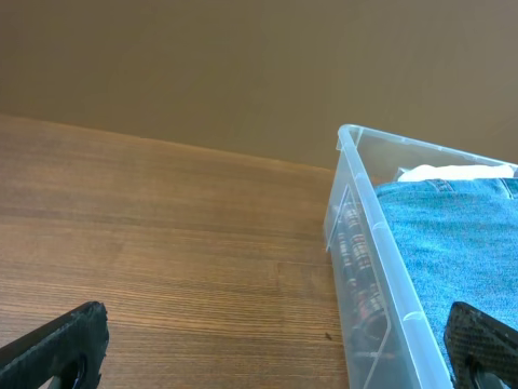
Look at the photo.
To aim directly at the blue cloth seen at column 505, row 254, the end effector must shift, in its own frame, down.
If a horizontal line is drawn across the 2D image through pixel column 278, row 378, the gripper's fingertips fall above it.
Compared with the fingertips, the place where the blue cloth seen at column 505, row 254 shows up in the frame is higher.
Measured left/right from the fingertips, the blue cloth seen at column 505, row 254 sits 15.5 cm right.
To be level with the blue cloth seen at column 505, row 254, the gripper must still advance 12.5 cm.
